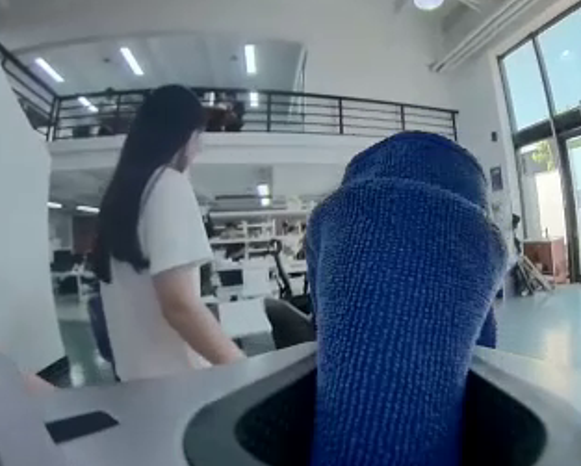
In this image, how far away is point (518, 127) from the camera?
374.7cm

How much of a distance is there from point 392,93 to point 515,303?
4.716m

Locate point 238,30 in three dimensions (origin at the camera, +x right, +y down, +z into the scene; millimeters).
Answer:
(-1344, -4069, 5212)

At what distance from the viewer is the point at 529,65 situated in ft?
10.573

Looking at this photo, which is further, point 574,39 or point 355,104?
point 355,104

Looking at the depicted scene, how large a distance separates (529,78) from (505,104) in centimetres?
69.9

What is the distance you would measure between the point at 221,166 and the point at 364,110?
286.6cm

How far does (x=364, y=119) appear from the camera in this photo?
5.060m

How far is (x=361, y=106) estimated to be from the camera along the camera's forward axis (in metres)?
5.058

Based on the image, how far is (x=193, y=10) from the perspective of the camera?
5074 mm

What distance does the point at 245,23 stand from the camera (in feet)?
17.016

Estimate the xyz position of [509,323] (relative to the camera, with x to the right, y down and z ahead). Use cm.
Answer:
(236.5, 113.1, 247.0)

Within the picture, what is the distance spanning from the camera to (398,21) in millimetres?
4997

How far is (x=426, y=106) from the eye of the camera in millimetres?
5038

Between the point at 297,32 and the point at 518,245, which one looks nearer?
the point at 518,245

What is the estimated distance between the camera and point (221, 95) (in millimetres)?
5387

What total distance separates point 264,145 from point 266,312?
3.522 meters

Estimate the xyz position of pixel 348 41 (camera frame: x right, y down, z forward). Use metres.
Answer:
(0.978, -4.093, 5.179)

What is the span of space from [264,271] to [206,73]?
17.583ft

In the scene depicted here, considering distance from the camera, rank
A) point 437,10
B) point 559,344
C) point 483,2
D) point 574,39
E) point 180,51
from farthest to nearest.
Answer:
point 180,51 → point 437,10 → point 483,2 → point 574,39 → point 559,344

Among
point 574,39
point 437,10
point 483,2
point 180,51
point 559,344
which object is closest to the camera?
point 559,344

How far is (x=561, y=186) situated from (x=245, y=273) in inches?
211.34

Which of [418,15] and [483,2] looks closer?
[483,2]
